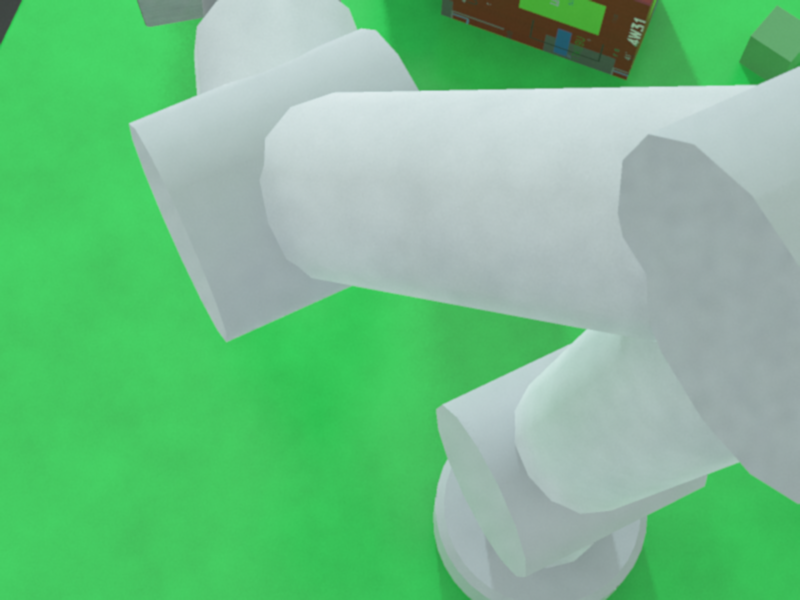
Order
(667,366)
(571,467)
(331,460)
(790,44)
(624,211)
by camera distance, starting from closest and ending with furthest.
(624,211) < (667,366) < (571,467) < (331,460) < (790,44)

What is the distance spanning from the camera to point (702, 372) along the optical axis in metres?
0.297

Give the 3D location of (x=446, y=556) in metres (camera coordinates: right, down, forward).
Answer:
(0.023, 0.129, 0.684)

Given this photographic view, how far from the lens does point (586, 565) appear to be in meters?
0.673

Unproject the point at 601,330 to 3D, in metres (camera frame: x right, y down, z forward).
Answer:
(0.051, 0.008, 0.343)

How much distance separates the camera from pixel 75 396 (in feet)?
2.425

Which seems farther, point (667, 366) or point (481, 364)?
point (481, 364)

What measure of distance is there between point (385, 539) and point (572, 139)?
42.2 cm

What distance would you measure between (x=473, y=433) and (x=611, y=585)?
0.535 ft

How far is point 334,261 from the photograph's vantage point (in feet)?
1.370

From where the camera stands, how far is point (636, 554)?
67.9 centimetres

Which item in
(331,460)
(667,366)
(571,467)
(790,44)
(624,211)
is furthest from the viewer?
(790,44)

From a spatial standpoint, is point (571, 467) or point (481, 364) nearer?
point (571, 467)

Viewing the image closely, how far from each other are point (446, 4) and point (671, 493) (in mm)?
373

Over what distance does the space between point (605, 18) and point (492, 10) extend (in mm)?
73

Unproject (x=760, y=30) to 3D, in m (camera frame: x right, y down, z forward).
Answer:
(0.213, -0.160, 0.807)

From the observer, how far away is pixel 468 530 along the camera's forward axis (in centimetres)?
67.9

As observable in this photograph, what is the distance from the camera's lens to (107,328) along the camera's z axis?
2.477 ft

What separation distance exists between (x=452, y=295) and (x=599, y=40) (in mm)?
455

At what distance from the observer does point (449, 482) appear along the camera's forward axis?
2.259 ft

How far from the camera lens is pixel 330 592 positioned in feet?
2.298

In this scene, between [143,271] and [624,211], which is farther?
[143,271]

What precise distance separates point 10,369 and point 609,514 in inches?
13.93
